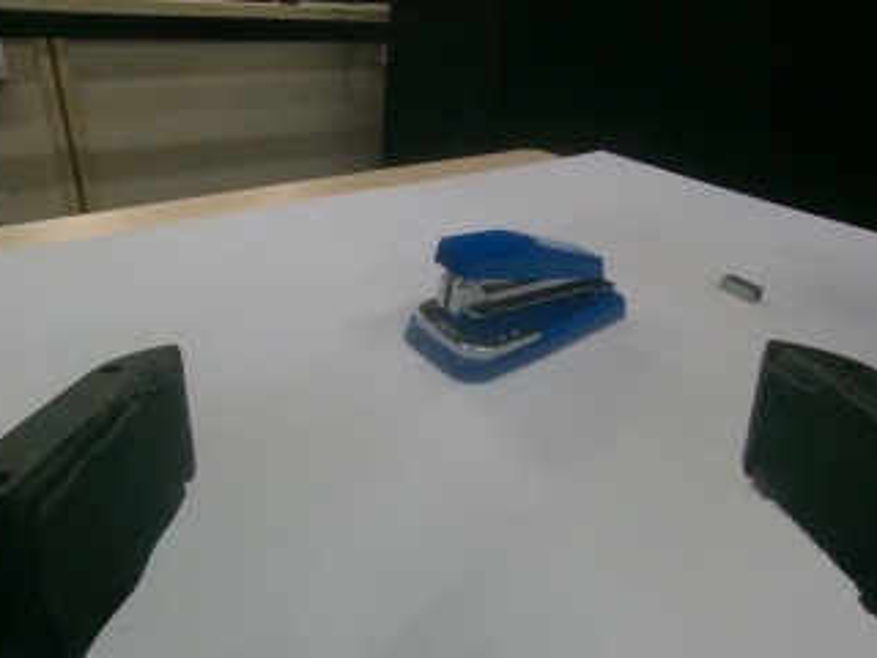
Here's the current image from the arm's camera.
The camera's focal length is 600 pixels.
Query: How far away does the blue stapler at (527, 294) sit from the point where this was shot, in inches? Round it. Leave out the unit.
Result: 12
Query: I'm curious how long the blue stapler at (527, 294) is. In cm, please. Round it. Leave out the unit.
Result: 11
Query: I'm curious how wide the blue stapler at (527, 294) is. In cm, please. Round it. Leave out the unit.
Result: 7
